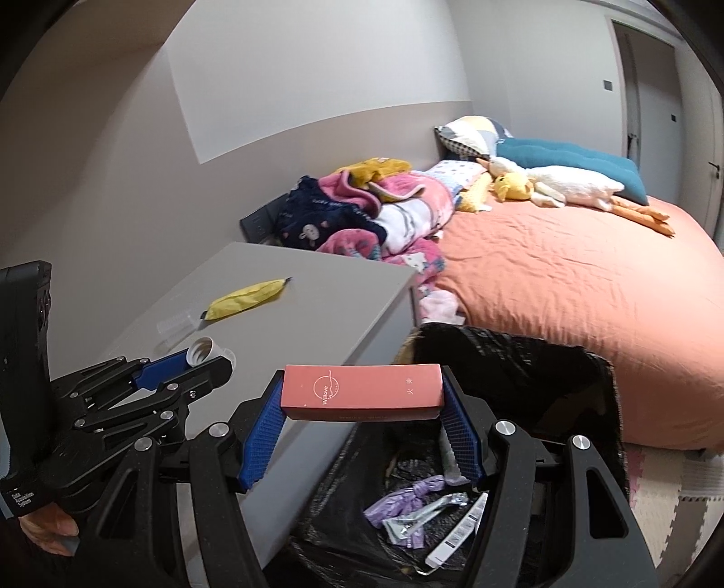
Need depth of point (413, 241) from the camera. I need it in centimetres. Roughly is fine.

80

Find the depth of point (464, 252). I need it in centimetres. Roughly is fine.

87

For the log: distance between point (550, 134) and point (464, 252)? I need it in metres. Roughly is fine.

2.17

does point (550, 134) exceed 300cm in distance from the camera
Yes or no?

no

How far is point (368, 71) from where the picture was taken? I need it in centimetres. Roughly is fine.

86

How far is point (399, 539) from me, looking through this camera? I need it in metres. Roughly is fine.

0.32

